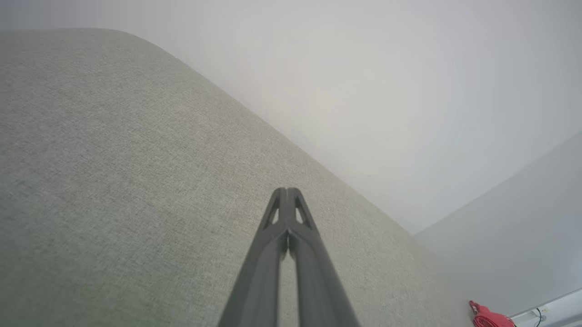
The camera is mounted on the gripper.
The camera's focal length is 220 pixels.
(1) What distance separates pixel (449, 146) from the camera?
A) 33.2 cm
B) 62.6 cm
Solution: B)
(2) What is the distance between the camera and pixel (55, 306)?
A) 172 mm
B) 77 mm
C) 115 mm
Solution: C)
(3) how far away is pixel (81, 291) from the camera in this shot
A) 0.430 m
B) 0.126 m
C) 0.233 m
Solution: B)
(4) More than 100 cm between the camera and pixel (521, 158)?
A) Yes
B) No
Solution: B)
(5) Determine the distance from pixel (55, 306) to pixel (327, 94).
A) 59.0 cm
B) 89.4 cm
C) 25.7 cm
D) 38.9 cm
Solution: A)
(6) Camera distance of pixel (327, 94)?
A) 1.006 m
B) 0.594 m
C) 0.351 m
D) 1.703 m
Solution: B)
